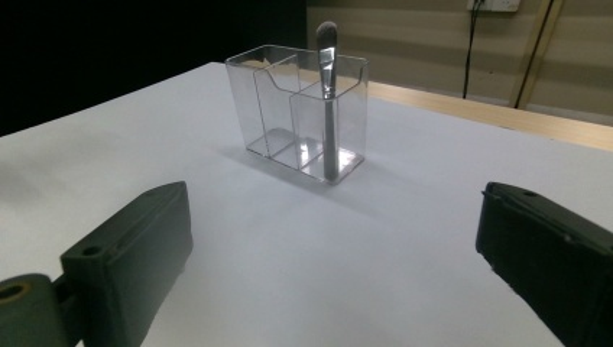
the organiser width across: 0.132 metres
